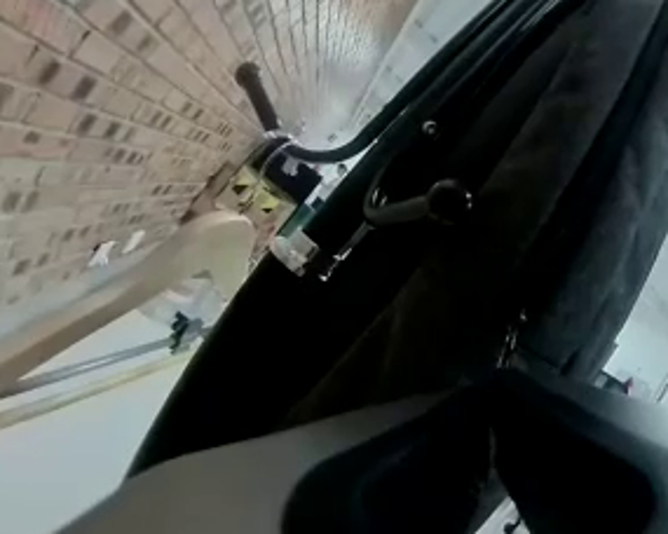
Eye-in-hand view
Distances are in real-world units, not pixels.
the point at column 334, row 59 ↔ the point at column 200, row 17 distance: 1.310 meters
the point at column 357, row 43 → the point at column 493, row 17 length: 1.950 meters
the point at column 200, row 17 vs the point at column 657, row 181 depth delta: 0.561 meters
